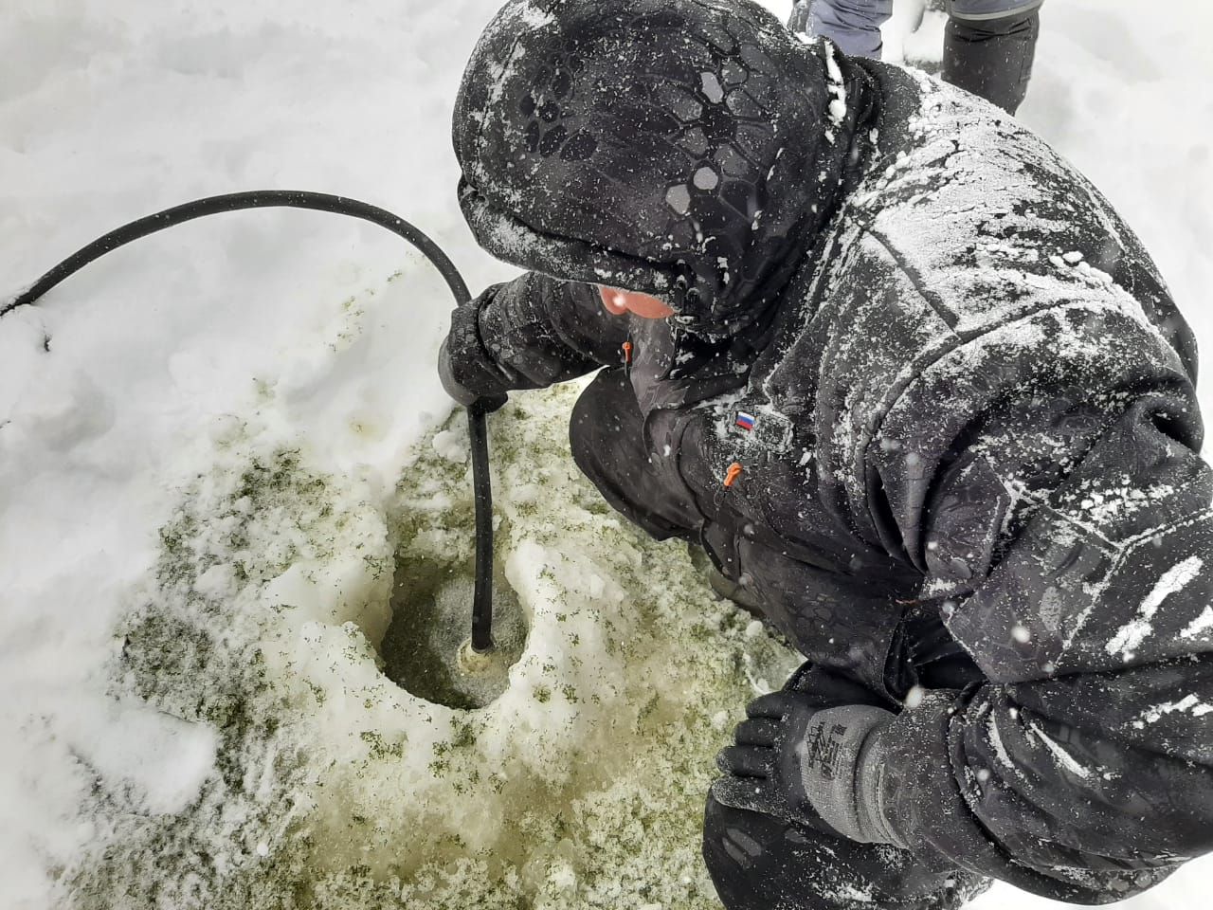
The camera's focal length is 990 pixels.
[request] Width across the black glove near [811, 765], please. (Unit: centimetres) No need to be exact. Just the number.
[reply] 10
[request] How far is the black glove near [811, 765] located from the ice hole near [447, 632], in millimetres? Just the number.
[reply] 500
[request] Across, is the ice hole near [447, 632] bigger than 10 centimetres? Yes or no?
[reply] yes
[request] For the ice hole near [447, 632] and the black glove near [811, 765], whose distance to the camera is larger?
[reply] ice hole
